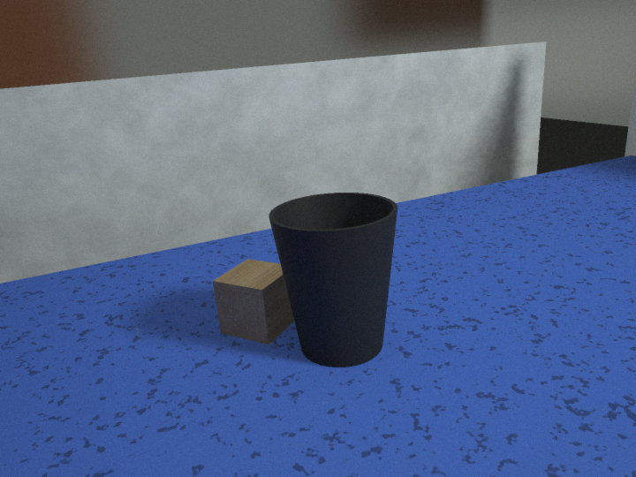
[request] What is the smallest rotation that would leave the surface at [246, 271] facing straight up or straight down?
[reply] About 0°.
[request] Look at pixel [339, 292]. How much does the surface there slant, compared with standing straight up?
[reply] About 7°.
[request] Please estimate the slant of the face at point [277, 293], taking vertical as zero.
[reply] About 0°.
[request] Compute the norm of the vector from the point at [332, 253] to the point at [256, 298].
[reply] About 9.1 cm.
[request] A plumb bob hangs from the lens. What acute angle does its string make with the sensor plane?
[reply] About 20°.
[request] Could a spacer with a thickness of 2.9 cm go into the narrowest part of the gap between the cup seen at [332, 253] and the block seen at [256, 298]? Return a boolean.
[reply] False
